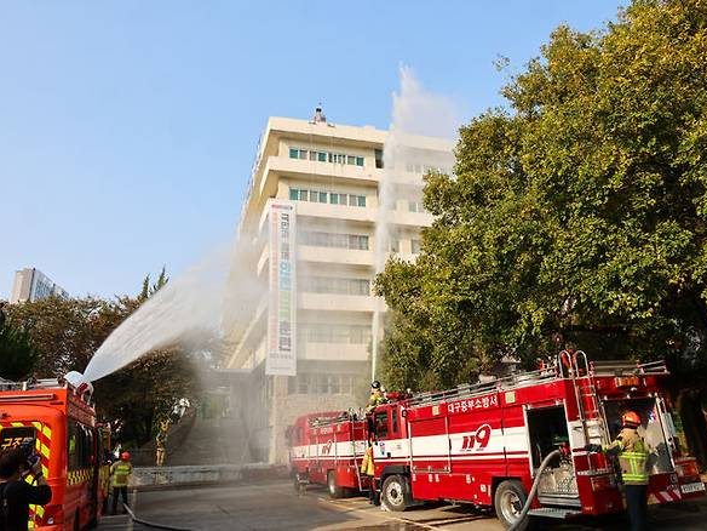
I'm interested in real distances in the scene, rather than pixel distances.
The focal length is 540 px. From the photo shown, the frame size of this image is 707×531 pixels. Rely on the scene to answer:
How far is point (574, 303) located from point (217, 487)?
60.0 feet

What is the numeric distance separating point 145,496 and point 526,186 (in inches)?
758

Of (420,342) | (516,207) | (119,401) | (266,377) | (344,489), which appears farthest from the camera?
(266,377)

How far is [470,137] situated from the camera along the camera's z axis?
59.9ft

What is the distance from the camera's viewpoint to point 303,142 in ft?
142

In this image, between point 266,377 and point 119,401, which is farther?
point 266,377

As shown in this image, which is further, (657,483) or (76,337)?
(76,337)

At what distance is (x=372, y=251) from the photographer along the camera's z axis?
40.8 m

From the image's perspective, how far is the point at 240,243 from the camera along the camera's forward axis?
139ft

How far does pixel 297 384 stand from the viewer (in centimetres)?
3799

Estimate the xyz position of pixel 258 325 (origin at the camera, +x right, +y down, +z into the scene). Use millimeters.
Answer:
(-7256, 4562, 41055)

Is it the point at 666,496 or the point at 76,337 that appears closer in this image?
the point at 666,496

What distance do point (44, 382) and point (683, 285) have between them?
546 inches

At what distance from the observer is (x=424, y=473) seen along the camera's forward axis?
12.5m

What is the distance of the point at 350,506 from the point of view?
15232 millimetres

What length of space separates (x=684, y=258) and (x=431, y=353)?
11.1m

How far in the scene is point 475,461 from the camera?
35.7 ft

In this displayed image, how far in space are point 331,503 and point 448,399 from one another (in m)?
6.45

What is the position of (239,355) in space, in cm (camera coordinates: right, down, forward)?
(-1222, 961, 5739)

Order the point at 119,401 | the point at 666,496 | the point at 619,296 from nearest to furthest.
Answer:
the point at 666,496, the point at 619,296, the point at 119,401

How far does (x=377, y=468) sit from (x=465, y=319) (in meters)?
4.82

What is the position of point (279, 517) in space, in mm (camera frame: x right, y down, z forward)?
(-1867, 6284, 13491)

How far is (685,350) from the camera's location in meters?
18.1
